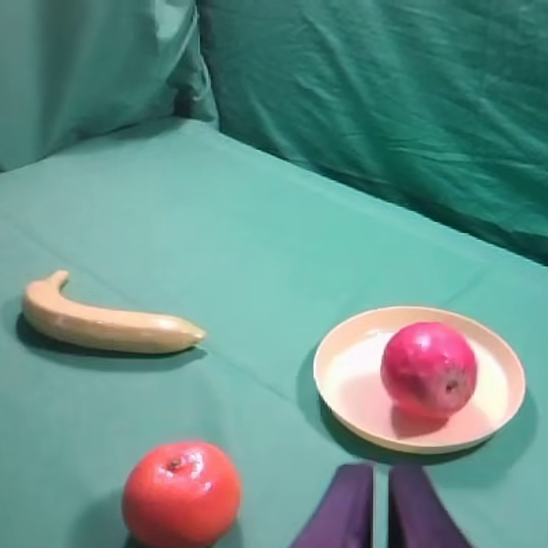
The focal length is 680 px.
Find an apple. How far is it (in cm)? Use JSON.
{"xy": [429, 371], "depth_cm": 52.7}
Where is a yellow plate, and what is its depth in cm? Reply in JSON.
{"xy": [347, 389], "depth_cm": 59.9}
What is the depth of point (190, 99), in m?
1.07
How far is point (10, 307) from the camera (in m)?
0.67
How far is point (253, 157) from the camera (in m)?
0.99
